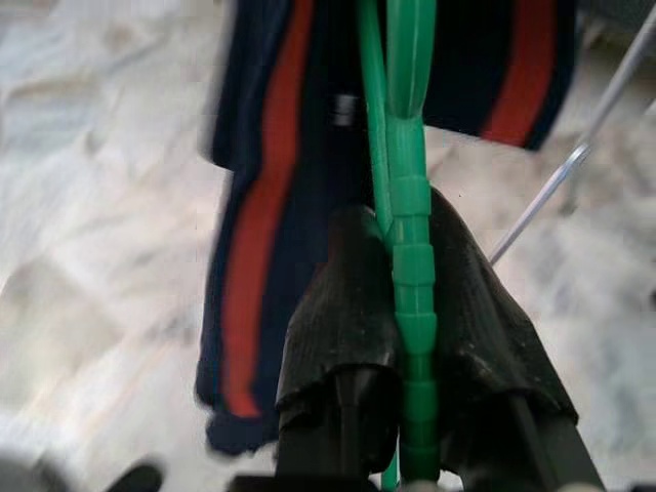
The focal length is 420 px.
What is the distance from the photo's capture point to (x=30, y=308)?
0.88 metres

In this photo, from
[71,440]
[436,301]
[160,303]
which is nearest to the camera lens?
[436,301]

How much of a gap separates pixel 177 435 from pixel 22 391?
317 millimetres

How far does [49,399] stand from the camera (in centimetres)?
77.5

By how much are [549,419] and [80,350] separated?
3.137ft

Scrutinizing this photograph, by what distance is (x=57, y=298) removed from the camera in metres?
0.89

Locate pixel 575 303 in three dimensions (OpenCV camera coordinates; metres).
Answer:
(0.568, 0.142, 0.935)

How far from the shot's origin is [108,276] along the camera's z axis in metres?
0.93

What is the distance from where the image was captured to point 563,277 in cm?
97.5

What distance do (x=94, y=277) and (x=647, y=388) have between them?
47.39 inches

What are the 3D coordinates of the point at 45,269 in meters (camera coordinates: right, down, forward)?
(-0.637, 0.062, 0.933)

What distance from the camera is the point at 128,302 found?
89.4cm

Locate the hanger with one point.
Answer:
[409,194]

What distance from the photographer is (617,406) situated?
0.82 meters

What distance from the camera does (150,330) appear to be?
86.0 cm

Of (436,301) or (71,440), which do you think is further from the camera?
(71,440)

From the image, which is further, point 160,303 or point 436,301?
point 160,303

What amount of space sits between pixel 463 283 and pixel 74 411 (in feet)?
2.99
